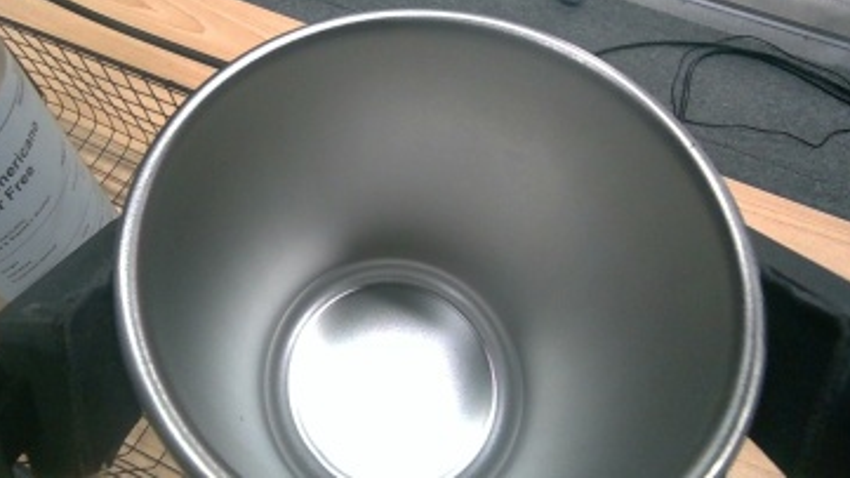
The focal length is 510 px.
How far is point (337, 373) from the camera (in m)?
0.106
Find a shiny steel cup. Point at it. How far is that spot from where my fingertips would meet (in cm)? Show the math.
Where the fingertips would meet: pixel (411, 234), depth: about 11.2 cm
Shiny steel cup: pixel (439, 295), depth: about 11.7 cm
Forward = object depth - fingertip depth = 11.7 - 11.2 = 0.5 cm
Right of the fingertips: about 0.7 cm
Down from the fingertips: about 1.4 cm
Straight-line distance = sqrt(forward^2 + right^2 + down^2) = sqrt(0.5^2 + 0.7^2 + 1.4^2) = 1.6 cm
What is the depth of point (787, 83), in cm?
124.3
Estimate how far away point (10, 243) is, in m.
0.165
